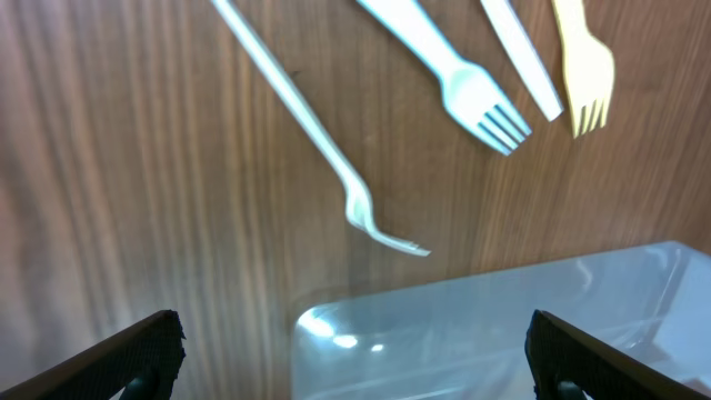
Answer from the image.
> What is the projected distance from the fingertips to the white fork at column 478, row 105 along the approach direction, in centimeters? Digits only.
12
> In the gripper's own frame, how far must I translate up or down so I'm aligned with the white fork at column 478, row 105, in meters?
up by 0.03
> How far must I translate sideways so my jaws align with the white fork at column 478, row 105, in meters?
right by 0.06
